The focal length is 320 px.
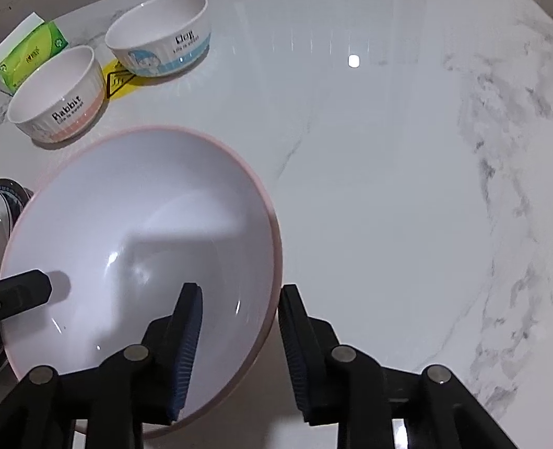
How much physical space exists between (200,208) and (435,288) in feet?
0.50

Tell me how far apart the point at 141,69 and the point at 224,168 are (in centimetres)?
19.9

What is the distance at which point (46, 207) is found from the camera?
0.15 m

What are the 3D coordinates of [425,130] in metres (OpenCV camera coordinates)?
(0.124, -0.074, 0.235)

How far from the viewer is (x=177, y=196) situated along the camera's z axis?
17.6 cm

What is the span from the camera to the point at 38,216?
14.5cm

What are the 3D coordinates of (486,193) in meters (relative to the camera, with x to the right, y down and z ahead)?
(0.161, -0.020, 0.205)

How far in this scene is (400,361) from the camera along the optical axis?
0.17 meters

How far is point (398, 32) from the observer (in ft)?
0.98

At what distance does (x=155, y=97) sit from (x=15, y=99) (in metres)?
0.17

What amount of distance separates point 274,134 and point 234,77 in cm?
9.0

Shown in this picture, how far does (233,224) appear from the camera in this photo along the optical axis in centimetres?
16.6

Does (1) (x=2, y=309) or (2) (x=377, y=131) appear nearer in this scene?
(1) (x=2, y=309)

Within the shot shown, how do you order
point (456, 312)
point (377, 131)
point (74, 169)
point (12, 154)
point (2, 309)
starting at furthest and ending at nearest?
point (12, 154) → point (377, 131) → point (456, 312) → point (74, 169) → point (2, 309)

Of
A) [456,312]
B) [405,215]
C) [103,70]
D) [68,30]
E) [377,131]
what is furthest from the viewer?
[68,30]

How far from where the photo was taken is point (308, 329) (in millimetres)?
94

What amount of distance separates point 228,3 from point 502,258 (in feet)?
1.44

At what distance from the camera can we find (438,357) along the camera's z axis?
16.4 centimetres

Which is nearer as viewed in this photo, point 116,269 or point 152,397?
point 152,397

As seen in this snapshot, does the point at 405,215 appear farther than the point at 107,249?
Yes

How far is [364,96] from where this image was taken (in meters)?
0.26

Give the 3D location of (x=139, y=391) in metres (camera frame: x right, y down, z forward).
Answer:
(-0.032, 0.042, 0.066)

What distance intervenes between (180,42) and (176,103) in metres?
0.06
